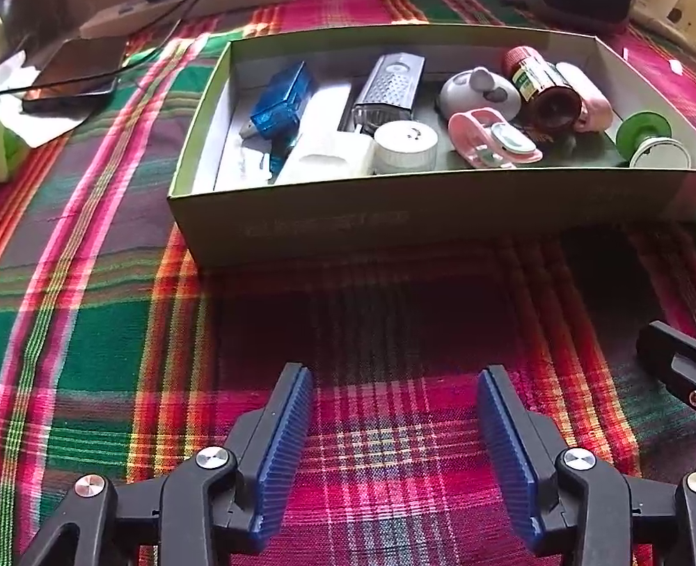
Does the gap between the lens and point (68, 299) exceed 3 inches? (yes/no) yes
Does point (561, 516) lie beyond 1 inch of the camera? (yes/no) yes
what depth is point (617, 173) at about 5.3 inches
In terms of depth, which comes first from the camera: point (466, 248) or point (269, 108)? point (466, 248)
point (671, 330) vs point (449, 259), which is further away point (449, 259)
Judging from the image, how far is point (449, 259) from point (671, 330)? about 3.4 inches
